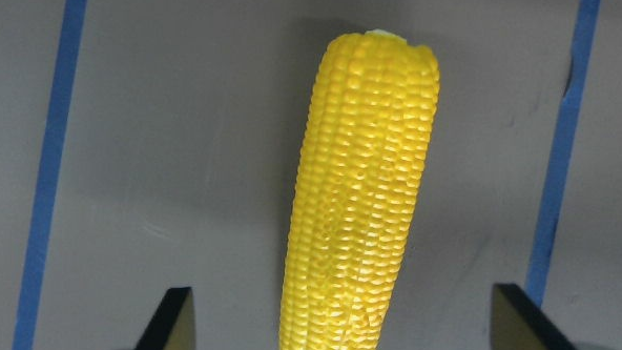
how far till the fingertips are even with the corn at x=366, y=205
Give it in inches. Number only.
1.1

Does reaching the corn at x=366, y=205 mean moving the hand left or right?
right

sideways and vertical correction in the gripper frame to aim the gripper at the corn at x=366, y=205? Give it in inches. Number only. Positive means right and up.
[0.5, 0.9]

